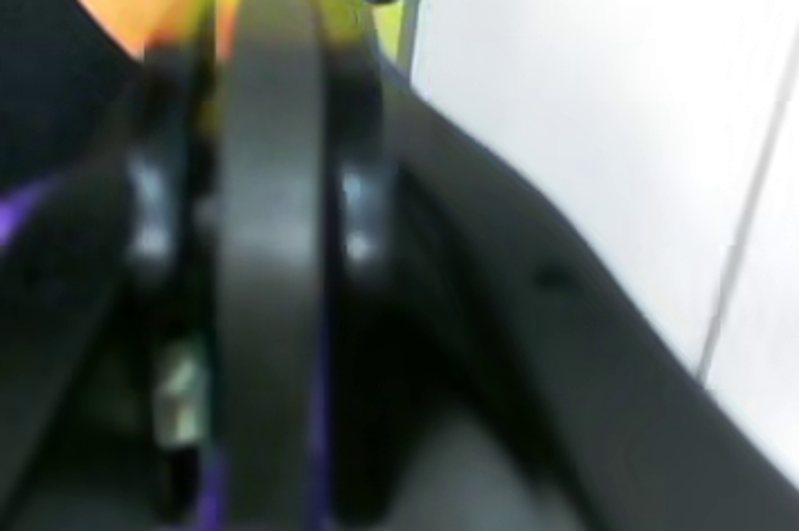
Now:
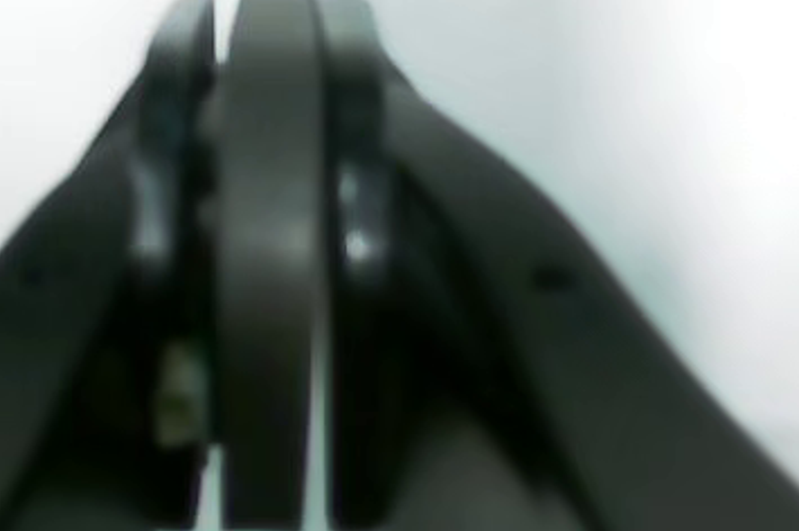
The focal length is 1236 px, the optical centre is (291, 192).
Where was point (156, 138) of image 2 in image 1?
on the gripper
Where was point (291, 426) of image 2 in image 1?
on the gripper
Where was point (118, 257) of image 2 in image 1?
on the gripper
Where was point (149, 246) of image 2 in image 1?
on the gripper
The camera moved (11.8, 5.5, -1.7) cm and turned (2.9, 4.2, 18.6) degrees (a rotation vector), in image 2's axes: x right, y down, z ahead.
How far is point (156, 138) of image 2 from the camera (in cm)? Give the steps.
In image 1: it moves with the camera, so can't triangulate
Depth by eye ~ 9.7 cm
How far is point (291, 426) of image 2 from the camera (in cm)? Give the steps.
In image 1: it moves with the camera, so can't triangulate
Depth by eye ~ 9.4 cm
